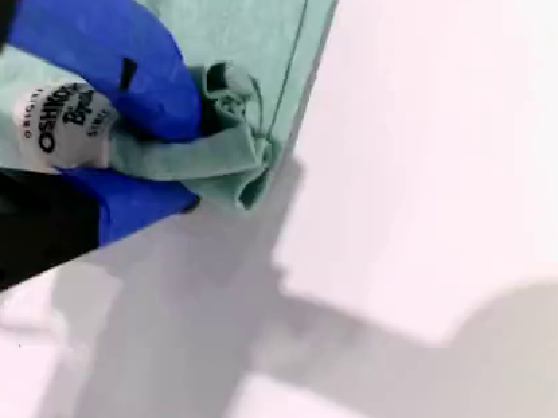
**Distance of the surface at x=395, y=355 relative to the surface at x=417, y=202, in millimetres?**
22

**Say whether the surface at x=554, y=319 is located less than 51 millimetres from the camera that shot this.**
No

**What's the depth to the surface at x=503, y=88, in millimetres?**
67

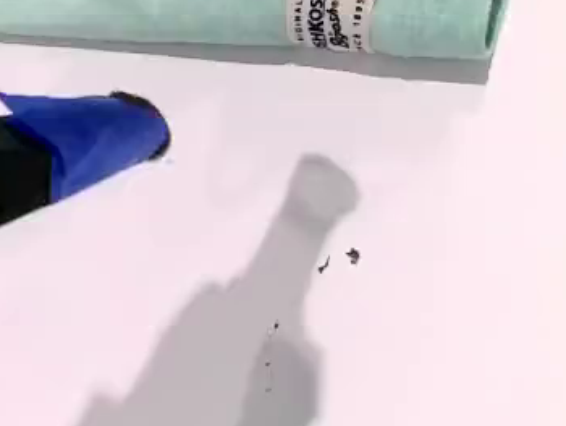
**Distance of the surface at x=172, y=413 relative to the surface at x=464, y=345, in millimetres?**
64

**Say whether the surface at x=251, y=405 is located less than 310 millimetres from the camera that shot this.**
Yes

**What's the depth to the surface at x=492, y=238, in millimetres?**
124

